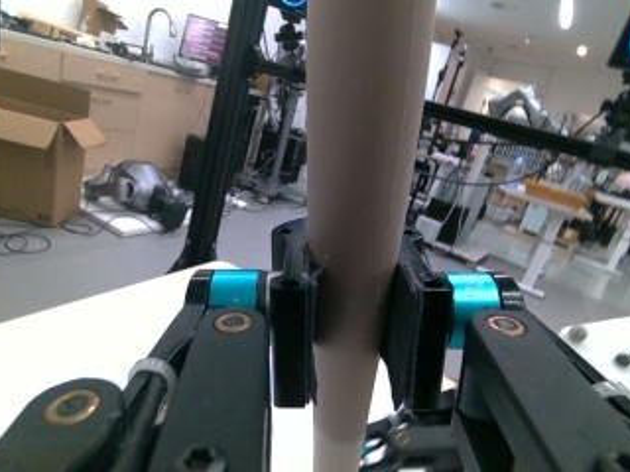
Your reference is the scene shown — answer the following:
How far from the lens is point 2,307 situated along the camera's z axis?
1.393 meters

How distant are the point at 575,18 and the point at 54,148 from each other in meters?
4.925

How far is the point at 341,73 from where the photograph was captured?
0.071 m

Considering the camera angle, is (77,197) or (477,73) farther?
(477,73)

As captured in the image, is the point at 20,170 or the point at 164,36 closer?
the point at 20,170

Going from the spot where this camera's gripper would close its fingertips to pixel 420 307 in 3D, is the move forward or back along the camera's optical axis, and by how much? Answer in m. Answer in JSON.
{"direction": "back", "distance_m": 0.033}

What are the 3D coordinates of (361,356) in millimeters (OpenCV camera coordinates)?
(10, 27, 97)

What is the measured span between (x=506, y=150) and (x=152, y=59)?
9.668 ft

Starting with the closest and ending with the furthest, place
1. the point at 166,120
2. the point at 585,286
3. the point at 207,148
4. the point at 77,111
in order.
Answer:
1. the point at 207,148
2. the point at 77,111
3. the point at 166,120
4. the point at 585,286

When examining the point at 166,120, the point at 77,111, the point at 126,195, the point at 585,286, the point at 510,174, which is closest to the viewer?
the point at 77,111

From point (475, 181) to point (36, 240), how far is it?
3.245 meters

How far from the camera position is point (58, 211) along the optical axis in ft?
6.747

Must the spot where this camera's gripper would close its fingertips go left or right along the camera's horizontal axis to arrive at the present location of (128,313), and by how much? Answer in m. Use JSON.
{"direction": "left", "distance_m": 0.235}

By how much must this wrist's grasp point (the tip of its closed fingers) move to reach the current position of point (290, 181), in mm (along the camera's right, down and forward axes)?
(-267, -573, 4344)

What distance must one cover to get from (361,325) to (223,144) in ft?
4.434

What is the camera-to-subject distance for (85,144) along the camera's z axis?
1983mm

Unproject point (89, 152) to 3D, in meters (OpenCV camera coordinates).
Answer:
(-1.389, -0.516, 2.564)

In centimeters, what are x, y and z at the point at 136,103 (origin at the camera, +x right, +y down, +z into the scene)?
(-122.8, -91.7, 288.0)

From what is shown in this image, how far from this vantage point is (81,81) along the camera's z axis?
247.2 centimetres

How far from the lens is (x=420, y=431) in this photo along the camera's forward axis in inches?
7.64

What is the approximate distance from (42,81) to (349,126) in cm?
256.7

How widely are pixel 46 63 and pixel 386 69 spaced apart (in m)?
2.821

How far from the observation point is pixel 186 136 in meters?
3.412

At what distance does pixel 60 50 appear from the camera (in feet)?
7.598

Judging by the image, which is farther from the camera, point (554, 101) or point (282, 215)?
point (554, 101)

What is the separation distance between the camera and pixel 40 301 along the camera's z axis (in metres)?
1.482

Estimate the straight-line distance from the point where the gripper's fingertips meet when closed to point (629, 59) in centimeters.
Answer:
98.5
